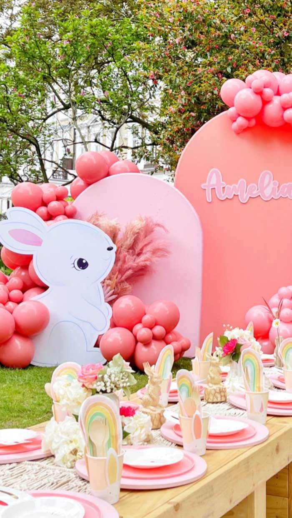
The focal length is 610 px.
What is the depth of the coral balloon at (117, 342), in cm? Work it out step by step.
Opposite edges: (99, 345), (135, 345)
True span ≈ 29.7 cm
Span in pixels = 135 - 99 = 36 px
Depth = focal length × true span / span in pixels = 610 × 29.7 / 36 = 503.2 cm
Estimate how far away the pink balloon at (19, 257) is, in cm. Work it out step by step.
Opposite edges: (4, 249), (32, 257)
True span ≈ 25.9 cm
Span in pixels = √((32 - 4)² + (257 - 249)²) = 29 px
Depth = focal length × true span / span in pixels = 610 × 25.9 / 29 = 544.8 cm
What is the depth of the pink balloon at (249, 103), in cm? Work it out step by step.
Opposite edges: (248, 88), (248, 118)
True span ≈ 27.3 cm
Span in pixels = 118 - 88 = 30 px
Depth = focal length × true span / span in pixels = 610 × 27.3 / 30 = 555.1 cm
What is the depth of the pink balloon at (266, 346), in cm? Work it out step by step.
Opposite edges: (257, 340), (273, 353)
True span ≈ 17.4 cm
Span in pixels = √((273 - 257)² + (353 - 340)²) = 21 px
Depth = focal length × true span / span in pixels = 610 × 17.4 / 21 = 505.4 cm
